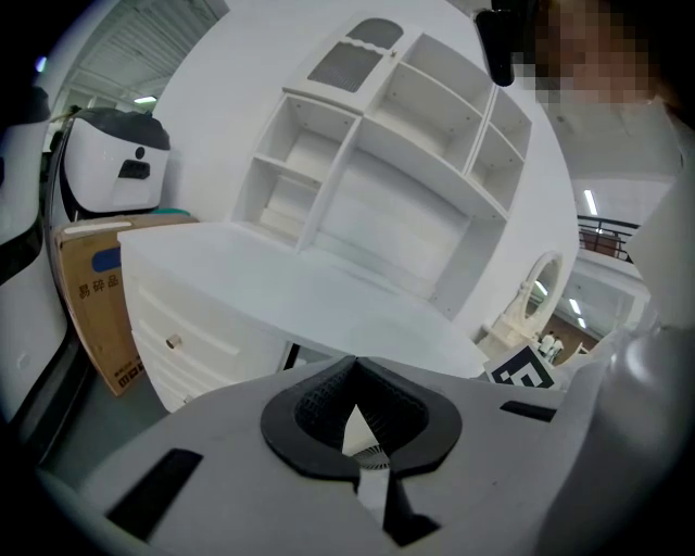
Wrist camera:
[INFO] the shut drawer @ (200, 325)/the point at (503, 278) farther from lens: point at (503, 278)
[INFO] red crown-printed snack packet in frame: NO
[INFO] the point at (367, 234) camera depth (centimetres): 74.4
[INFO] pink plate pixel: Not in frame
[INFO] depth of the point at (407, 212) (centimetres): 72.1
